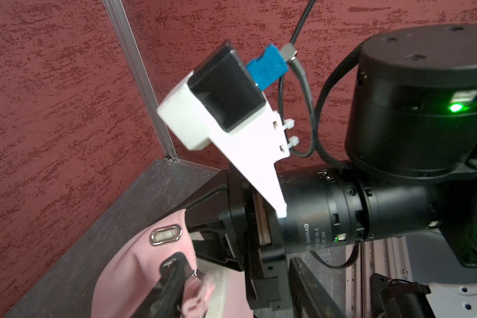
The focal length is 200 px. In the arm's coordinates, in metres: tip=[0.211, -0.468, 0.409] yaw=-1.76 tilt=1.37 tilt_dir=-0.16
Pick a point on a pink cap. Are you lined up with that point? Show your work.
Pink cap: pixel (128, 271)
Going straight down, the gripper lands at: (245, 307)
Error right in the image ≈ -0.078 m
Error up in the image ≈ 0.016 m
Image right, in the arm's axes = (cos(yaw), sin(yaw)) = (cos(-1.76), sin(-1.76)) = (-0.188, -0.982)
Image up, in the arm's axes = (-sin(yaw), cos(yaw)) = (0.982, -0.188)
Move = error right × image right + error up × image up = -0.078 × (-0.188, -0.982) + 0.016 × (0.982, -0.188) = (0.030, 0.074) m
Target = tip + move = (0.211, -0.468) + (0.030, 0.074) = (0.241, -0.394) m
Length of the move = √(0.030² + 0.074²) = 0.080 m
Lined up (within 0.02 m)? 0.080 ≥ 0.02, so no
